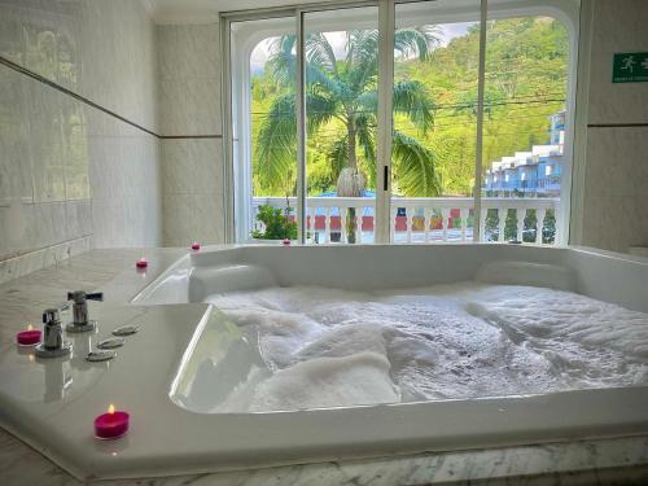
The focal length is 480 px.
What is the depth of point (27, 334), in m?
0.835
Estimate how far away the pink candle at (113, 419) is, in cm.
56.3
